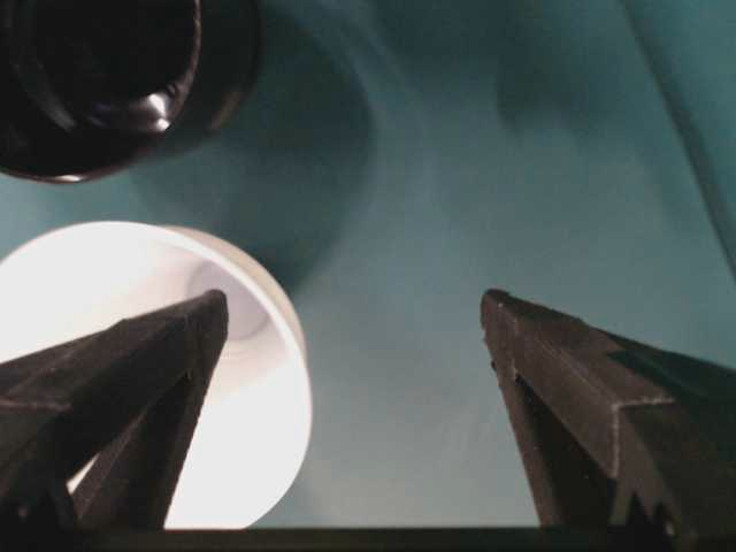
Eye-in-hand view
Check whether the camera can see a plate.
no

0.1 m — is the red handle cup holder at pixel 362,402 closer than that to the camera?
I don't see the red handle cup holder anywhere in the frame.

Please determine how far apart the spot at pixel 527,178 and the spot at pixel 685,132 are. Use a full sentence.
The real-world distance between the spot at pixel 527,178 and the spot at pixel 685,132 is approximately 0.049 m.

